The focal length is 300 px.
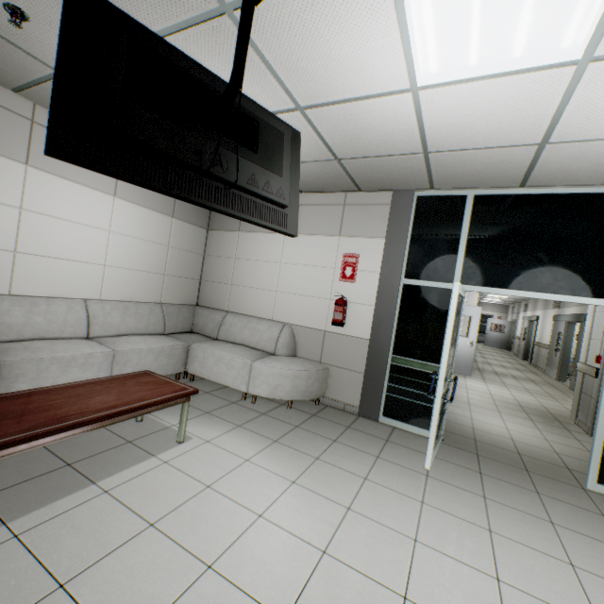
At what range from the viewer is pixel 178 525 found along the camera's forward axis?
6.46ft

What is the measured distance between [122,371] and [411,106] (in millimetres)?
4280

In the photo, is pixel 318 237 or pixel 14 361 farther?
pixel 318 237

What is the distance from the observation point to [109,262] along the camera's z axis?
4.38 meters

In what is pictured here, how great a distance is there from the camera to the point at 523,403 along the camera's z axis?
662 centimetres

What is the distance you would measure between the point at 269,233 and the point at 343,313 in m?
2.00

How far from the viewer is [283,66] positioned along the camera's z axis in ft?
7.48

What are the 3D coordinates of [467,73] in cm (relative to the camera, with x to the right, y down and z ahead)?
(114, -158, 208)

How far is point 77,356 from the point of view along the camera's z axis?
337 cm

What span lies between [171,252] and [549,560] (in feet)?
19.0

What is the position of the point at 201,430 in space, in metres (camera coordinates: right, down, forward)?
(-1.08, 1.39, 3.25)

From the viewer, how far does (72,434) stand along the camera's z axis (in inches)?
81.3

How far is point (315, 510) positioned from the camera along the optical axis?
7.55ft

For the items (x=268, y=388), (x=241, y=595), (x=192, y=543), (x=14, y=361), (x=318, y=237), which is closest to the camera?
(x=241, y=595)

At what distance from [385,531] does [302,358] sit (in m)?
2.87

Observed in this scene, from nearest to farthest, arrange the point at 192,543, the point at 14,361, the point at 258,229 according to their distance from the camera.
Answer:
the point at 192,543, the point at 14,361, the point at 258,229

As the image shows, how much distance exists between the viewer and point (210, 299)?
5844mm

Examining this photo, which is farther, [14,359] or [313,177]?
[313,177]

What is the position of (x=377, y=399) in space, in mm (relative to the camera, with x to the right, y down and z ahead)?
(1080, 1389, 4293)

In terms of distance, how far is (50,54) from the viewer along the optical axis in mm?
2541

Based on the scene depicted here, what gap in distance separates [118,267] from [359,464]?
4217 millimetres

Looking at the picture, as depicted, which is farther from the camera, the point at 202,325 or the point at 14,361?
the point at 202,325

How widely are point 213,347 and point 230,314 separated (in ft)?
2.91
